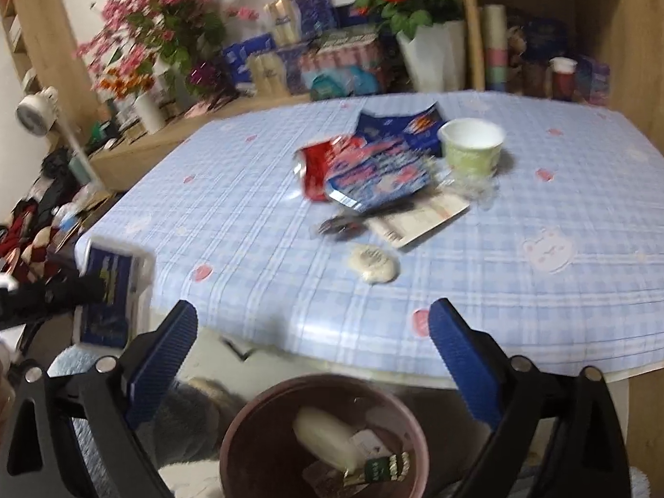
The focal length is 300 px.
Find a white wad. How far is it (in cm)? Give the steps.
Position in the image: (373, 264)
Opposite edges: (363, 280), (382, 249)
Apparent size = sqrt((382 - 363)^2 + (280 - 249)^2) = 36 px
Actual size: about 3.5 cm
Depth = focal length * actual size / apparent size = 300 * 3.5 / 36 = 29.2 cm
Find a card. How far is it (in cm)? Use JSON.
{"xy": [420, 218], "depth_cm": 29.6}
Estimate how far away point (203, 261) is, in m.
0.35
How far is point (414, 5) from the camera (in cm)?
46.4
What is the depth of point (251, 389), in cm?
69.1
